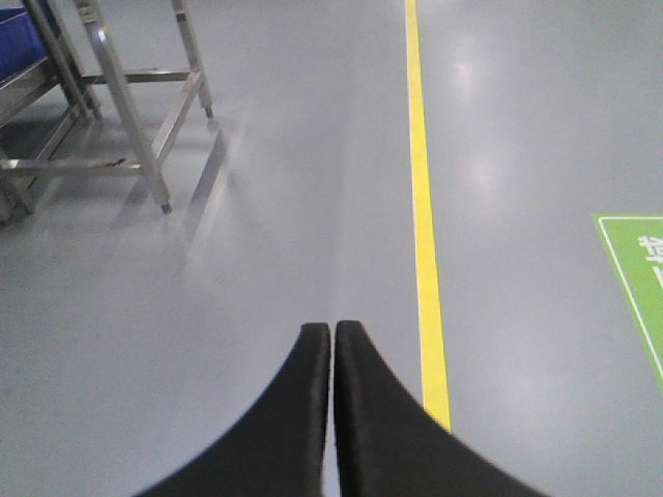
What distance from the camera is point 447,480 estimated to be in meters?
0.060

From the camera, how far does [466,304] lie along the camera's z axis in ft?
4.361

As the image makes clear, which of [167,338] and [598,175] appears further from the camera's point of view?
[598,175]

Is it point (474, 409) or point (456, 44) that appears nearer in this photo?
point (474, 409)

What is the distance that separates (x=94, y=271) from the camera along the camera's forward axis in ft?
4.925

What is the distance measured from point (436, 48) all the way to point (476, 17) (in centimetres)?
39.5

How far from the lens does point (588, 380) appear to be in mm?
1161

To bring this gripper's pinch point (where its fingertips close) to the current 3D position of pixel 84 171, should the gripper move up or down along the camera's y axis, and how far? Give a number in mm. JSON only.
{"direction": "up", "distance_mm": 213}

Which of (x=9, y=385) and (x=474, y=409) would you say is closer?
(x=474, y=409)

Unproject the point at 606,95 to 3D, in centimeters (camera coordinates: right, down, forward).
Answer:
(106.4, -52.5, 199.9)

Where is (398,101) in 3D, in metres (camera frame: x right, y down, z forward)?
(0.270, -0.521, 2.064)

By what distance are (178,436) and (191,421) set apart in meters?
0.038

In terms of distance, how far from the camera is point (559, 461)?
3.415 ft

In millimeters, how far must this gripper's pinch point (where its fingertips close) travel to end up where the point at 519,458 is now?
1093

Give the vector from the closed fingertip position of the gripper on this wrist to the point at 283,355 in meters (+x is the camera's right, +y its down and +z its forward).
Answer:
(-0.117, 0.275, 1.134)

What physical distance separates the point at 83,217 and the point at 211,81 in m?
0.912

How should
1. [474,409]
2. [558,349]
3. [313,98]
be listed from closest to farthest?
1. [474,409]
2. [558,349]
3. [313,98]

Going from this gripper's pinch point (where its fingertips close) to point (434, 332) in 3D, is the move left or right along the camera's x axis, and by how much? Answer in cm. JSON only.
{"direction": "right", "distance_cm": 25.7}

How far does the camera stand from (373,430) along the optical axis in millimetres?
74

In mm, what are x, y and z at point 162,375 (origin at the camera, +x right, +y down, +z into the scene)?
(-407, 347, 1240)

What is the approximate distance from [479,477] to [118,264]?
159.1cm

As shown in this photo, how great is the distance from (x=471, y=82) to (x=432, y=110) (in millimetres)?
271

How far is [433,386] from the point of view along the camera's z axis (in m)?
1.172

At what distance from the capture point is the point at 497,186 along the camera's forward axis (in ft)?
5.422

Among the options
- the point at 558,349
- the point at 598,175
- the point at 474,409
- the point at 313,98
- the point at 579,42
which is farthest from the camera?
the point at 579,42

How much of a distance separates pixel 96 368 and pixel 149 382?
151mm

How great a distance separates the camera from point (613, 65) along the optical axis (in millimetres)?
2166
